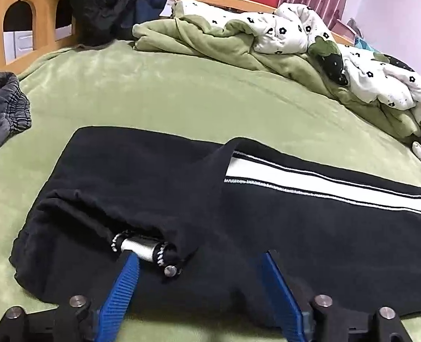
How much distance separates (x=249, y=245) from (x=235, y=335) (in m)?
0.082

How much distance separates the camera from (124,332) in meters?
0.127

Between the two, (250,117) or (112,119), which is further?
(250,117)

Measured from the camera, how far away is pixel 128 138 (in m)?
0.256

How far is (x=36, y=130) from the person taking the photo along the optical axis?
281mm

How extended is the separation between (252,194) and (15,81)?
46.5 cm

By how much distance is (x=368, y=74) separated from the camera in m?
0.613

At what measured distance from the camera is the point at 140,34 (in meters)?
0.681

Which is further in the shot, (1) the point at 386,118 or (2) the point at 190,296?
(1) the point at 386,118

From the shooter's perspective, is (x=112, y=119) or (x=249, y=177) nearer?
(x=249, y=177)

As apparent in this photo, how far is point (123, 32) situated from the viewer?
749 millimetres

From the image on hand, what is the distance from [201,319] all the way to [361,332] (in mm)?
123

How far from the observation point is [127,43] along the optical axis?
2.459ft

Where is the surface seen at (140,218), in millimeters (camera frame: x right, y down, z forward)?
(-49, 33, 158)

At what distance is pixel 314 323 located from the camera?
2.46 inches

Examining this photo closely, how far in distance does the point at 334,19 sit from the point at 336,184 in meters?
2.549

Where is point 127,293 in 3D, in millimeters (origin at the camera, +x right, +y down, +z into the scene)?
(-36, 53, 88)
